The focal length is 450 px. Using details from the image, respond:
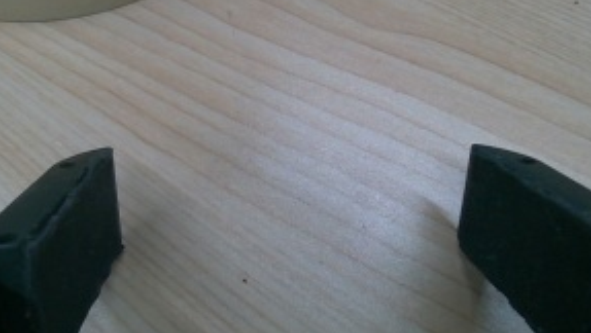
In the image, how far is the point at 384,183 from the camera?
0.112m

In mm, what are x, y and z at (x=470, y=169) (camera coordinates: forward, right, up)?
(89, 33, 0)

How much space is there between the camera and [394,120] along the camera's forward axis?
0.396 ft

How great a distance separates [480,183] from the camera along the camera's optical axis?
0.086 metres

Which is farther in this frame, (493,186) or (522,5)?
(522,5)

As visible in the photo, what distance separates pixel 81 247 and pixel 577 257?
7.2 cm

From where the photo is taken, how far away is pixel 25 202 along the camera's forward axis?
0.063 meters

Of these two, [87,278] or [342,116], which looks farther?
[342,116]

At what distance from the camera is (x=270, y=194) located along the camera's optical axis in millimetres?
108

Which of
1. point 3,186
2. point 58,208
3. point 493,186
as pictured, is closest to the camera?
point 58,208

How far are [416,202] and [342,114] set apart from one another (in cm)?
2.9

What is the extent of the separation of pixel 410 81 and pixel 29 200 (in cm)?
10.0

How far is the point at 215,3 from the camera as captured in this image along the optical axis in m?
0.134

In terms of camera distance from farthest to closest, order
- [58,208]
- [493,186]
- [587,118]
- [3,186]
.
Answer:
1. [587,118]
2. [3,186]
3. [493,186]
4. [58,208]

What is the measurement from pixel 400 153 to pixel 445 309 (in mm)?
38

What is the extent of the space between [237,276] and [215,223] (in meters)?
0.013

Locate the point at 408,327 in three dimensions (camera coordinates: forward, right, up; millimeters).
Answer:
(98, 23, -34)

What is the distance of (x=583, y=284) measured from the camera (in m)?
0.066

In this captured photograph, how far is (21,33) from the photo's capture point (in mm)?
123

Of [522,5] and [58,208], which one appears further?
[522,5]

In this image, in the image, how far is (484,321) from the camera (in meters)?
0.100

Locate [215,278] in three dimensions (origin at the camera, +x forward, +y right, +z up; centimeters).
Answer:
(9.9, -1.8, -2.5)

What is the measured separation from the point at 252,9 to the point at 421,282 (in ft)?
0.294
